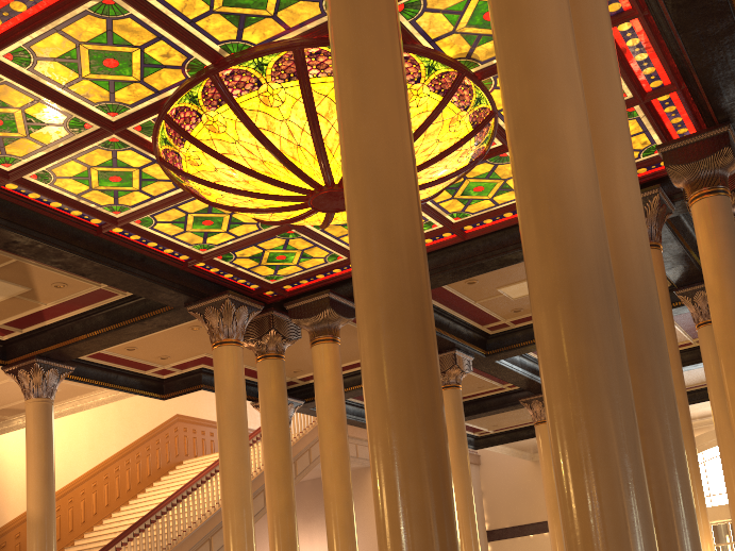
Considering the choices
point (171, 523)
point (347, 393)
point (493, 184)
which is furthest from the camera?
point (171, 523)

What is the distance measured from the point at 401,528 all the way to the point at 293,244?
701cm

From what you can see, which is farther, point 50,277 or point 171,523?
point 171,523

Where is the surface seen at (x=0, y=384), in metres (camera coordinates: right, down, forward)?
(-5.68, 1.72, 14.70)

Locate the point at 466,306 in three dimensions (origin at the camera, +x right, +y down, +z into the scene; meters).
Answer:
(1.41, 0.45, 13.14)

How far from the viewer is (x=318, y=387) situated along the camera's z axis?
11.0 m

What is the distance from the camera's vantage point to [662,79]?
26.5ft

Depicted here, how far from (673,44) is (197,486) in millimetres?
11734

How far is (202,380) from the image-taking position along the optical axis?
14.6 meters

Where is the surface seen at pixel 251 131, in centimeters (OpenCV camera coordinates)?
(-90, -109, 748)

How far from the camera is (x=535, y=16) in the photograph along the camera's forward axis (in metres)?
4.05

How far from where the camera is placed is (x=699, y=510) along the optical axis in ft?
27.4

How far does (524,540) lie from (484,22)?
69.6ft

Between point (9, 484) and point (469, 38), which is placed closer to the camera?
point (469, 38)

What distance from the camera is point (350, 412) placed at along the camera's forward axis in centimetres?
1762

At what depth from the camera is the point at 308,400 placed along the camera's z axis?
1610 centimetres

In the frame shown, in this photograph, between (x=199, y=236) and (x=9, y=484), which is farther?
(x=9, y=484)

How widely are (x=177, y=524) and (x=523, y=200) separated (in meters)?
14.5

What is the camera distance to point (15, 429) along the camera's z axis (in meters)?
16.7

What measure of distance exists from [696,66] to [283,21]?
3.20 m

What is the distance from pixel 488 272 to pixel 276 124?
5181mm

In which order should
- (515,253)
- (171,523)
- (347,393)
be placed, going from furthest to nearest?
(171,523), (347,393), (515,253)

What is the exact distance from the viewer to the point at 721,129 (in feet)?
27.1
